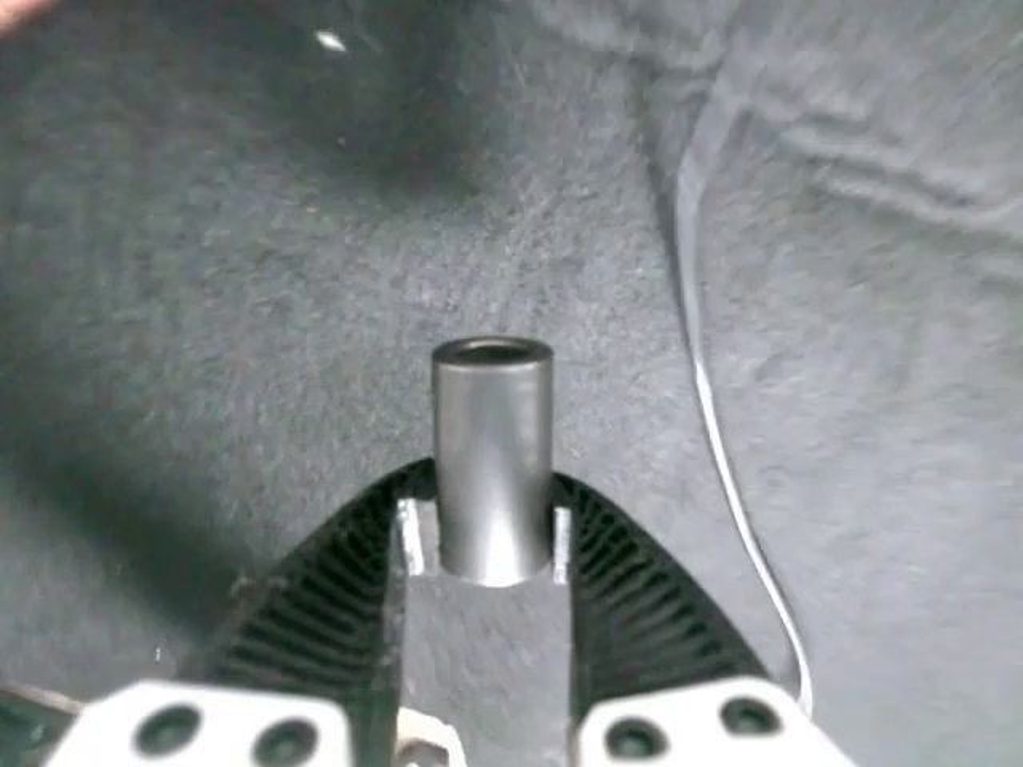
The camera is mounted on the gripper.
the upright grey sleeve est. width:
0.02 m
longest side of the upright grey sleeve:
0.04 m
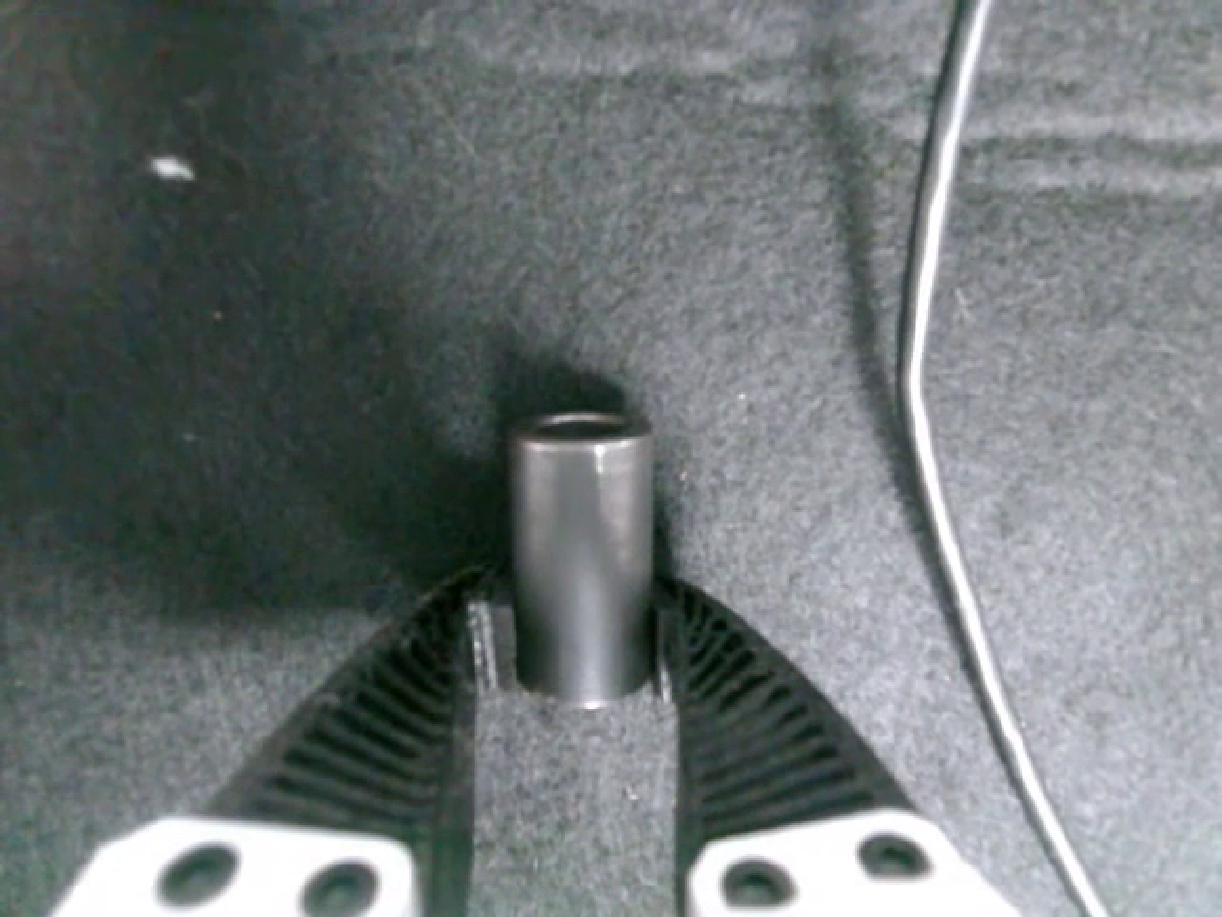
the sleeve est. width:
0.02 m
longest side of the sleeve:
0.04 m
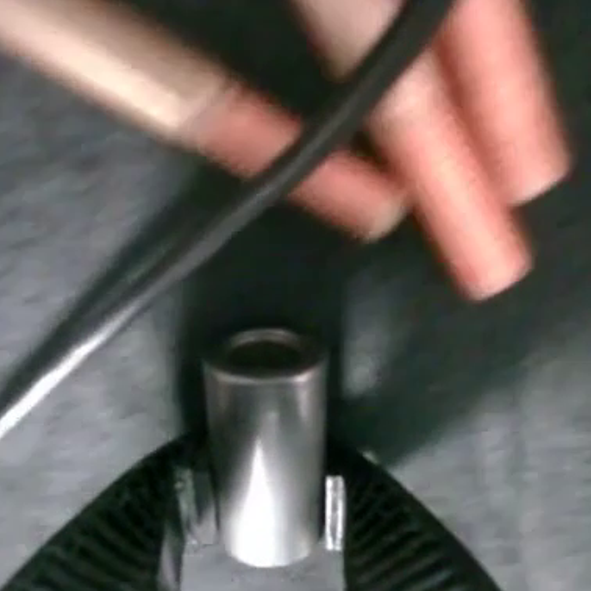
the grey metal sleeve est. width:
0.02 m
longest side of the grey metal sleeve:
0.04 m
